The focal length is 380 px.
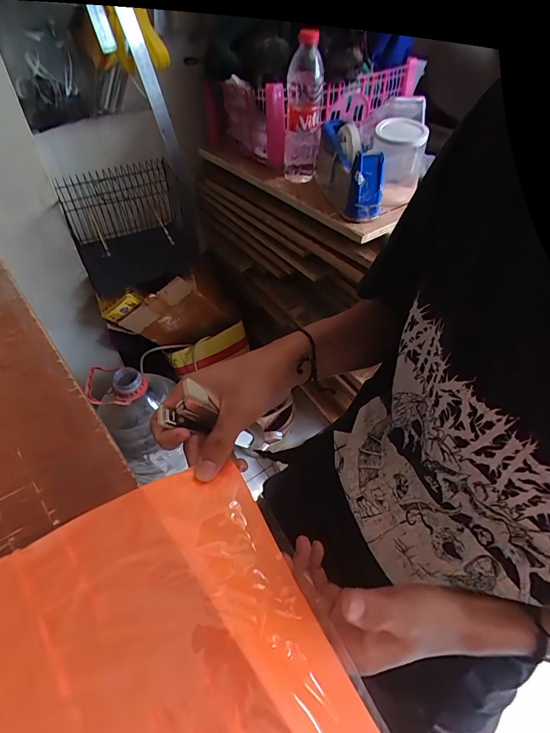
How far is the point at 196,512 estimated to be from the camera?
0.267 metres

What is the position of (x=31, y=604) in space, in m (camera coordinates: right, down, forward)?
(-0.142, 0.139, 0.223)

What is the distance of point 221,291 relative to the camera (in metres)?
1.037

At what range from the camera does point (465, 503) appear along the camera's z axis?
0.306 meters

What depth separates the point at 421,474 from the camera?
0.350 meters

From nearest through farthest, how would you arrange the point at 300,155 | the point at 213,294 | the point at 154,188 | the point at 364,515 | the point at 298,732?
the point at 298,732, the point at 364,515, the point at 300,155, the point at 154,188, the point at 213,294

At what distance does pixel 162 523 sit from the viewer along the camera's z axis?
256mm

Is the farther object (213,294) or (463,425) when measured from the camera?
(213,294)

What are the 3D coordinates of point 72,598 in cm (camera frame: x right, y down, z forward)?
(-12.0, 13.7, 22.6)

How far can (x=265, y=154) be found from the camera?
80.3 cm

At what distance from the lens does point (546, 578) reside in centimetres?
27.1

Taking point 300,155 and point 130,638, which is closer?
point 130,638

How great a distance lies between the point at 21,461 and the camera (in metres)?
0.276

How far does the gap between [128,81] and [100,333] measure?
20.68 inches

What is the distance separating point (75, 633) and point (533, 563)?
1.005 ft

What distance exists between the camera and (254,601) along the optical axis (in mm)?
237

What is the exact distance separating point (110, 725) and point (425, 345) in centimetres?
30.9

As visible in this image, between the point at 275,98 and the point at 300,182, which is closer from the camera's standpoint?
the point at 275,98

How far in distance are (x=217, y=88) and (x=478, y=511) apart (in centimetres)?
84.8

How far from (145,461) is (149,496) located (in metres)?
0.749

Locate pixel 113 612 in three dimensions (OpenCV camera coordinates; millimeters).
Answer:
(-94, 143, 223)

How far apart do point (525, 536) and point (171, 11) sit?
97.0 centimetres

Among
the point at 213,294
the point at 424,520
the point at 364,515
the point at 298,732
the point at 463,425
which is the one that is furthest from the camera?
the point at 213,294
